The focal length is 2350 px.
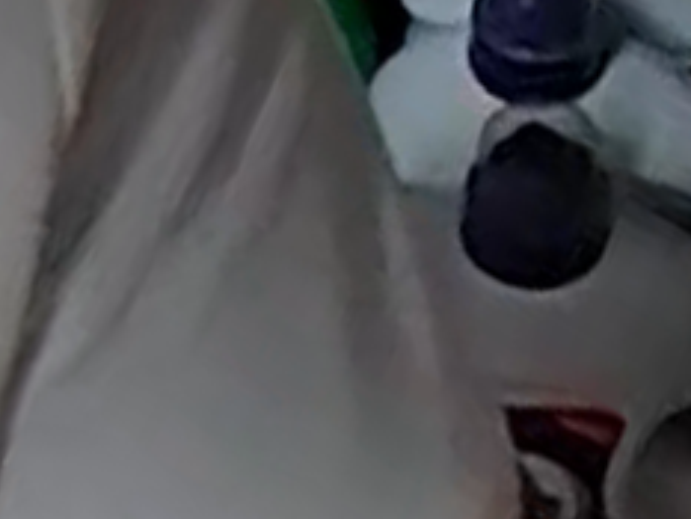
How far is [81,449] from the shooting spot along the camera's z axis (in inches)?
12.15

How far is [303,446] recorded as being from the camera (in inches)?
12.62

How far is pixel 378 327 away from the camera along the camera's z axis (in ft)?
1.064

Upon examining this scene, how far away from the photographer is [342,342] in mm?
321

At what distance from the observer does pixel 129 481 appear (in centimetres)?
31.3

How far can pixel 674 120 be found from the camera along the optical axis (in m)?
1.009

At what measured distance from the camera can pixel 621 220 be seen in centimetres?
99.5

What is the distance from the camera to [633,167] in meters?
0.992
